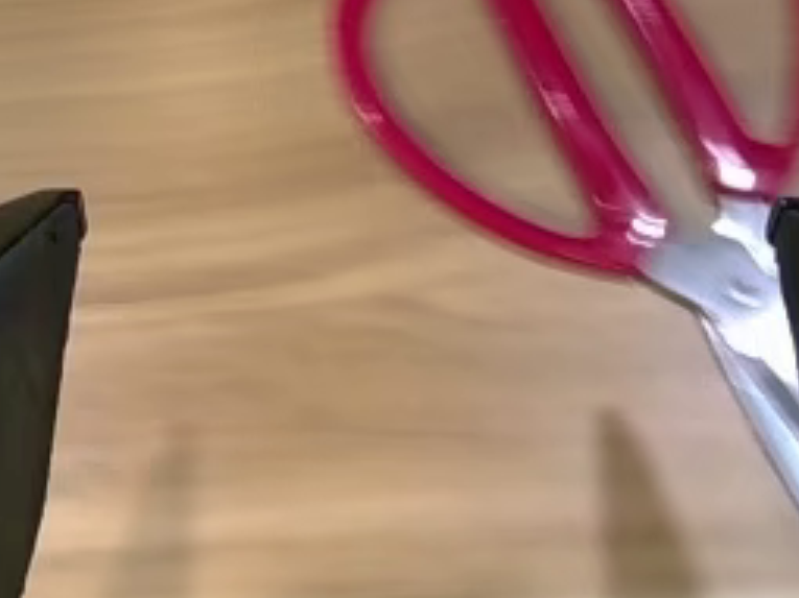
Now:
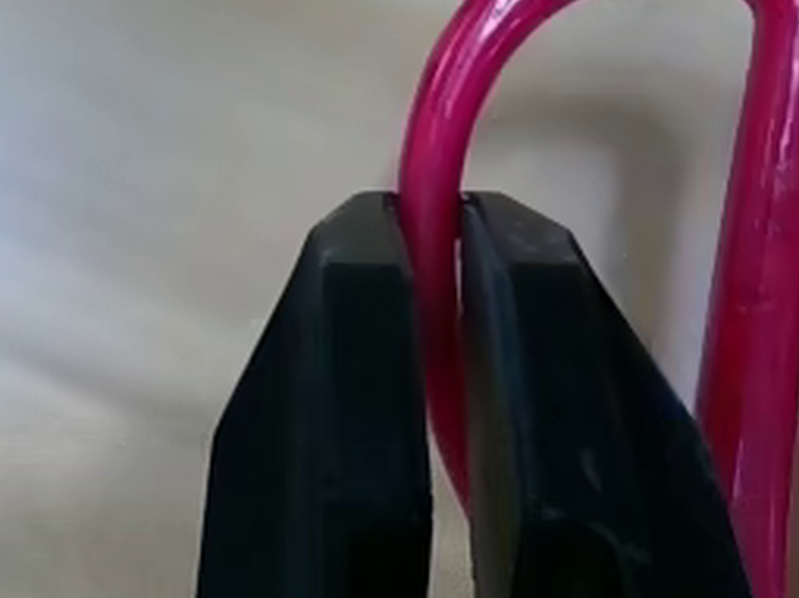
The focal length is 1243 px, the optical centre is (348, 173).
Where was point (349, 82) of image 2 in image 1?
[170, 35]
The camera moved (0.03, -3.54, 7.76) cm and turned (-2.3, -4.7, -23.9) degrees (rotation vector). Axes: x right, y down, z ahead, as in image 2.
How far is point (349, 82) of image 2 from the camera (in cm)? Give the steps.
Match in image 1: (170, 35)
Lens distortion: small
Corrected for the turn = (170, 35) rotated by (2.3, 4.7, 23.9) degrees = (351, -53)
Parallax in y = -53 - 82 = -135 px
Pixels from centre = -53 - 173 = -226 px
Depth = (focal length × move down - pixels from centre × move ahead) / parallax = (1243 × (-3.54) - (-226) × 7.76) / (-135) = (-4400.22 - (-1753.76)) / (-135) = -2646.46 / (-135) = 19.6 cm
